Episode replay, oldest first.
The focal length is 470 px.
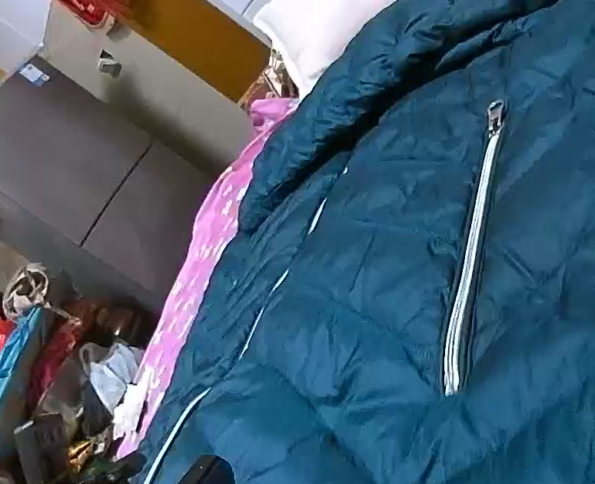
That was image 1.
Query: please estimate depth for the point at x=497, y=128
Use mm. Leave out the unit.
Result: 225
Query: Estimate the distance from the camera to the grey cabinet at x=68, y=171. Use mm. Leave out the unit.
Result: 1608
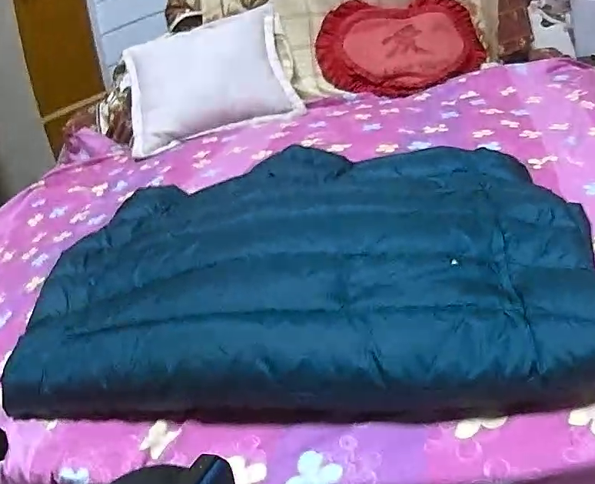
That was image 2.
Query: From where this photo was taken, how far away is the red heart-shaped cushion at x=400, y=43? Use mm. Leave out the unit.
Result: 1219
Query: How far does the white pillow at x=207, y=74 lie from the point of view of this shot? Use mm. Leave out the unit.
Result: 1144
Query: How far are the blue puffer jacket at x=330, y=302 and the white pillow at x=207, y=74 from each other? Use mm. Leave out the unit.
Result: 983
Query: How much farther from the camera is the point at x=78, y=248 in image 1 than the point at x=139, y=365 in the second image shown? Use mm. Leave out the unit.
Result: 1226
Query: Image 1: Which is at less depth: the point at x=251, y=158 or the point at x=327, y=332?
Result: point at x=327, y=332
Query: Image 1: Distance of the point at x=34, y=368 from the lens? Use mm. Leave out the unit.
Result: 1384
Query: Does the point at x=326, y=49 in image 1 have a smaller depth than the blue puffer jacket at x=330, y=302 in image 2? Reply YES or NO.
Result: NO
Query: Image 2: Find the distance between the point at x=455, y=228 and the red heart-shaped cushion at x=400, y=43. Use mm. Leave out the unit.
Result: 1028
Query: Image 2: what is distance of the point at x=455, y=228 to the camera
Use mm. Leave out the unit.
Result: 358
